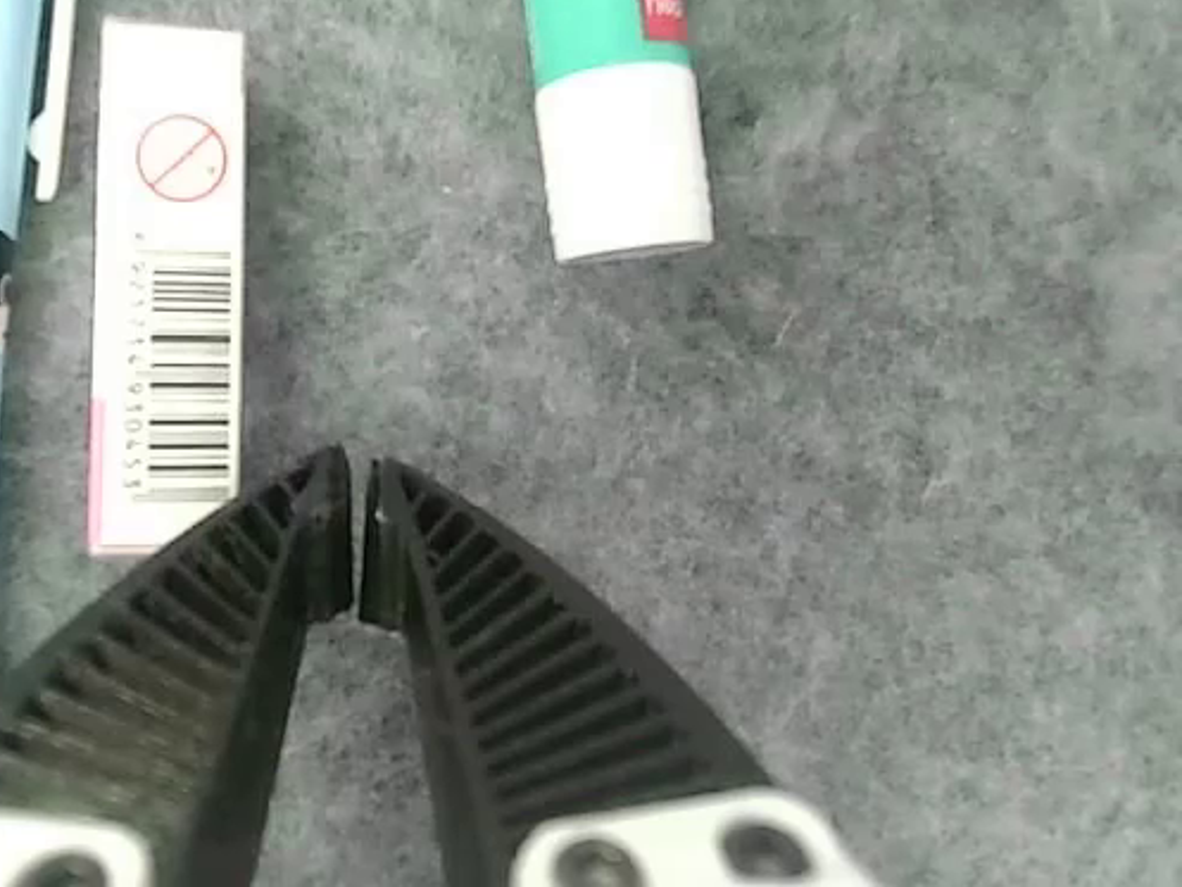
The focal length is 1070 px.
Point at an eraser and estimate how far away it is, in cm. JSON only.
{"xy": [165, 281], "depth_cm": 11.7}
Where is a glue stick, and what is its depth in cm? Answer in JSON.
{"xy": [602, 10], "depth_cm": 12.8}
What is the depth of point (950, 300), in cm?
15.2
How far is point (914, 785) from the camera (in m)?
0.146
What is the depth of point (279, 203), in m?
0.136
